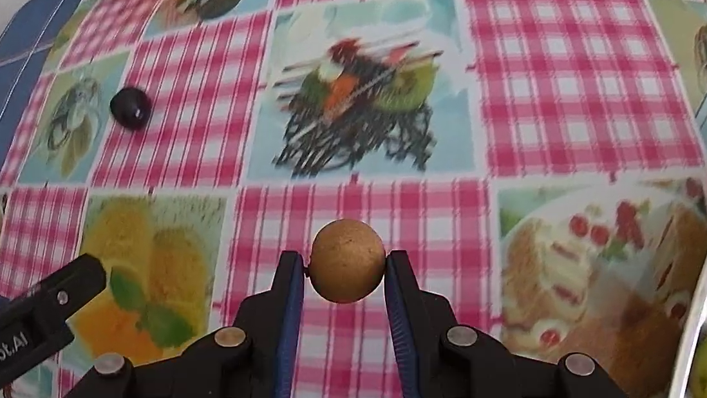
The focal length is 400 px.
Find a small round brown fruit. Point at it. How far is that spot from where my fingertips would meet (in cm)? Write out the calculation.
Where the fingertips would meet: at (342, 270), depth ≈ 12.9 cm
Small round brown fruit: at (346, 260), depth ≈ 11.3 cm
Ahead = object depth - fingertip depth = 11.3 - 12.9 = -1.6 cm
Right of the fingertips ≈ 0.1 cm
Down from the fingertips ≈ -0.8 cm
Distance = √(ahead² + right² + down²) = √((-1.6)² + 0.1² + (-0.8)²) = 1.8 cm
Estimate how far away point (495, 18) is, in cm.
20.3
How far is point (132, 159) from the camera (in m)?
0.232
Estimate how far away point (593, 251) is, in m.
0.141
